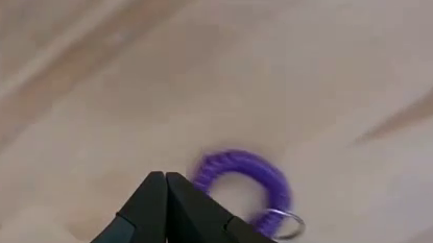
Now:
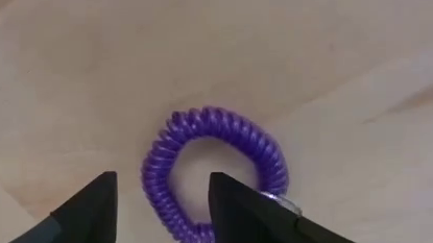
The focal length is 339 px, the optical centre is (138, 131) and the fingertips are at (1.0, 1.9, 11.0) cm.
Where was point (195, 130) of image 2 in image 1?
[225, 169]
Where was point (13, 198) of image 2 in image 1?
[71, 235]
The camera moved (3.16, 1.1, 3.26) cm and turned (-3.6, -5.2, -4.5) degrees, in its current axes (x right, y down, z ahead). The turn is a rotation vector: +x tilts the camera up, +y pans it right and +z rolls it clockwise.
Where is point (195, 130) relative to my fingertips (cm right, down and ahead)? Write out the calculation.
Same point in image 1: (225, 169)
Lens distortion: small
Without the rotation = (225, 169) rotated by (3.6, 5.2, 4.5) degrees = (256, 156)
Shift in x = 256 - 195 = 61 px
Pixels from centre = 256 - 138 = 118 px
Depth = (focal length * move right - pixels from centre * move ahead) / shift = (339 * 3.16 - 118 * 3.26) / 61 = (1071.24 - 384.68) / 61 = 686.56 / 61 = 11.3 cm
Right of the camera = (x - centre x) * depth / focal length = (195 - 138) * 11.3 / 339 = 1.9 cm
Down from the camera = (y - centre y) * depth / focal length = (130 - 131) * 11.3 / 339 = 0.0 cm
Offset = (right, down, depth) - fingertips = (1.9, 0.0, 11.3) - (1.0, 1.9, 11.0) = (0.9, -1.9, 0.3) cm
Between the fingers? maybe
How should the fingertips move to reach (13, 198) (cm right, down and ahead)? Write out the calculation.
Same point in image 1: (71, 235)
Lens distortion: small
Without the rotation = (71, 235) rotated by (3.6, 5.2, 4.5) degrees = (96, 207)
Shift in x = 96 - 13 = 83 px
Pixels from centre = 96 - 138 = -42 px
Depth = (focal length * move right - pixels from centre * move ahead) / shift = (339 * 3.16 - (-42) * 3.26) / 83 = (1071.24 - (-136.92)) / 83 = 1208.16 / 83 = 14.6 cm
Right of the camera = (x - centre x) * depth / focal length = (13 - 138) * 14.6 / 339 = -5.4 cm
Down from the camera = (y - centre y) * depth / focal length = (198 - 131) * 14.6 / 339 = 2.9 cm
Offset = (right, down, depth) - fingertips = (-5.4, 2.9, 14.6) - (1.0, 1.9, 11.0) = (-6.4, 1.0, 3.6) cm
Between the fingers? no
